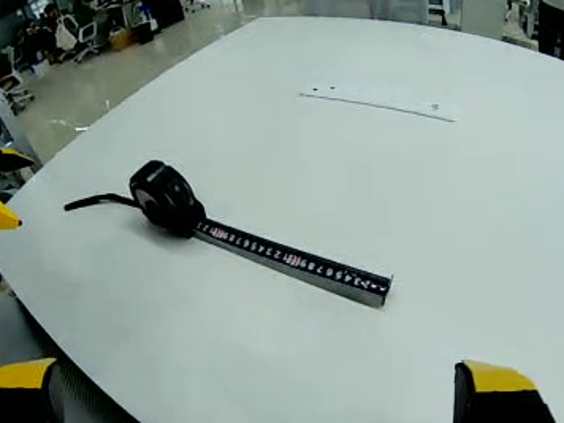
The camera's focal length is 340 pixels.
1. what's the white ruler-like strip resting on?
the white strip is lying on the white table.
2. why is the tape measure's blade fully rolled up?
it isn't, the blade is pulled out
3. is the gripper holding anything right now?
no, nothing
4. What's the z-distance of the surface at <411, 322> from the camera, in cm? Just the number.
29
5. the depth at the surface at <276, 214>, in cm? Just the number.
41
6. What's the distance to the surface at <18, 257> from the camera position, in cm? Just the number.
41
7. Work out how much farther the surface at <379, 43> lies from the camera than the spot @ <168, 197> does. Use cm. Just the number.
43
